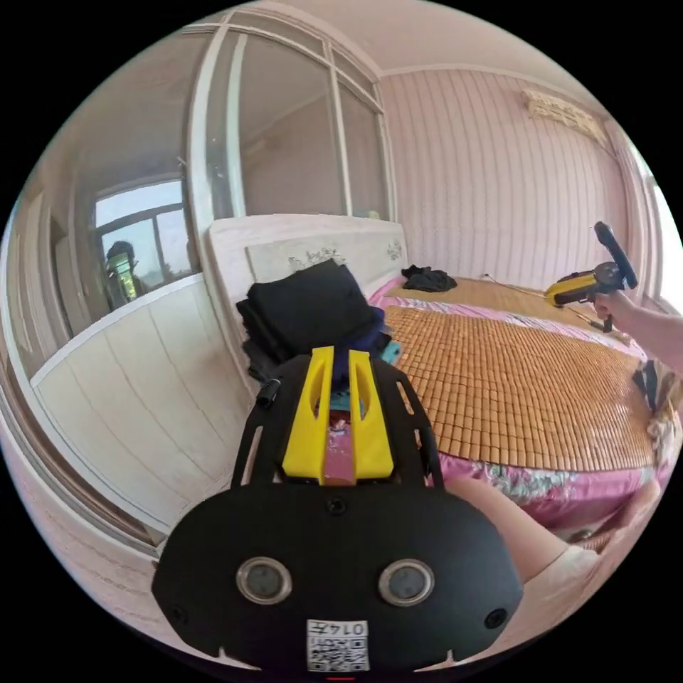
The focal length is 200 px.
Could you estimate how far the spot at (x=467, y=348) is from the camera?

64.8 centimetres

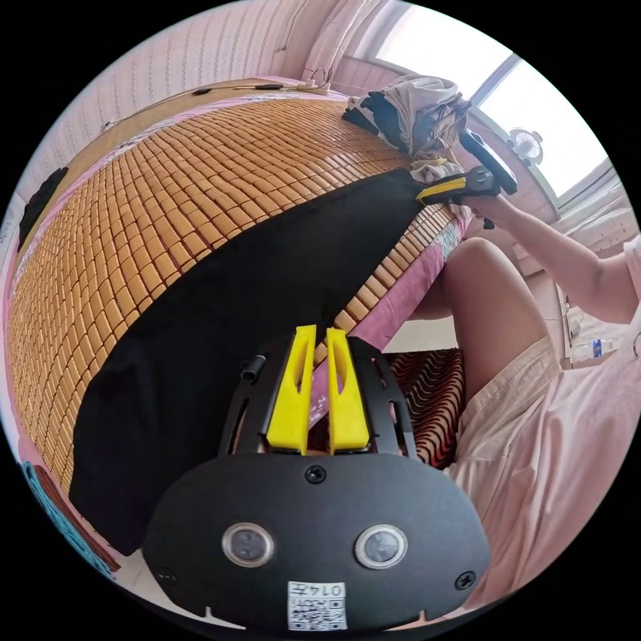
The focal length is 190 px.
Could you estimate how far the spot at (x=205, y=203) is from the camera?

20.2 centimetres

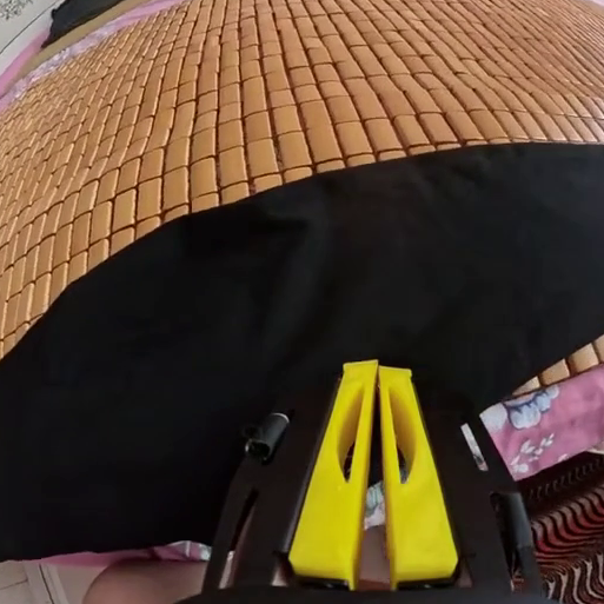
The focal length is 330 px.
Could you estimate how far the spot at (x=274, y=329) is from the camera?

17.4 centimetres

